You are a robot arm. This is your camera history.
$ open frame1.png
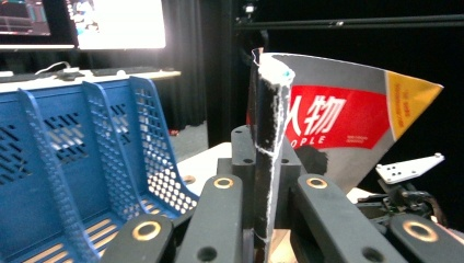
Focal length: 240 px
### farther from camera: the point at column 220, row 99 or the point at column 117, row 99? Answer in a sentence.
As for the point at column 220, row 99 and the point at column 117, row 99, the farther away is the point at column 220, row 99.

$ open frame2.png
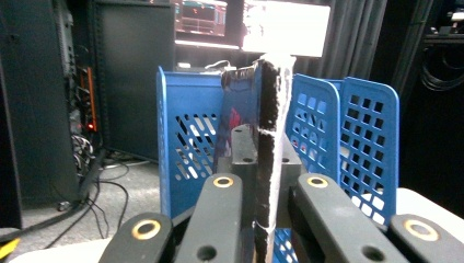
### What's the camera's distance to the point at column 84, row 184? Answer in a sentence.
From where the picture was taken, the point at column 84, row 184 is about 136.0 cm away.

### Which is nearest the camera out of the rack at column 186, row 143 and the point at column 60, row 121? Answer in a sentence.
Comparing the rack at column 186, row 143 with the point at column 60, row 121, the nearer to the camera is the rack at column 186, row 143.

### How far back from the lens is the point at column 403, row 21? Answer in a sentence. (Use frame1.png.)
From the lens, the point at column 403, row 21 is about 98.5 cm away.

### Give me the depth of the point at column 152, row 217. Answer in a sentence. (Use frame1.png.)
From the lens, the point at column 152, row 217 is about 6.1 cm away.

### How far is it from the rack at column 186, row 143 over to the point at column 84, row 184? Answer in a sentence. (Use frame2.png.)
Taking depth into account, the rack at column 186, row 143 and the point at column 84, row 184 are 136.9 cm apart.

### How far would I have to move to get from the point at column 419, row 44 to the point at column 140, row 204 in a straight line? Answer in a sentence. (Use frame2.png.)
The estimated distance from the point at column 140, row 204 to the point at column 419, row 44 is 175.7 cm.

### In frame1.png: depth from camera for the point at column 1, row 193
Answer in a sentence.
From the look of it, the point at column 1, row 193 is 34.8 cm from the camera.

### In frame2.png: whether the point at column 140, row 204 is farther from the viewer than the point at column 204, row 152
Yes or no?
yes

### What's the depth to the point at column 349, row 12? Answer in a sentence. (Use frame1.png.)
In camera coordinates, the point at column 349, row 12 has a depth of 113.4 cm.

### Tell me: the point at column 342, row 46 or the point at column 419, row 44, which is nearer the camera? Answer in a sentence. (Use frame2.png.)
Between the point at column 342, row 46 and the point at column 419, row 44, the lens is nearest to the point at column 419, row 44.

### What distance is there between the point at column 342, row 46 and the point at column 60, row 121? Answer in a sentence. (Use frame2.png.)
A string stretched from the point at column 342, row 46 to the point at column 60, row 121 would measure 231.6 cm.

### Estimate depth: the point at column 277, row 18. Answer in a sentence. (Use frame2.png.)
The point at column 277, row 18 lies at roughly 162.3 cm from the camera.

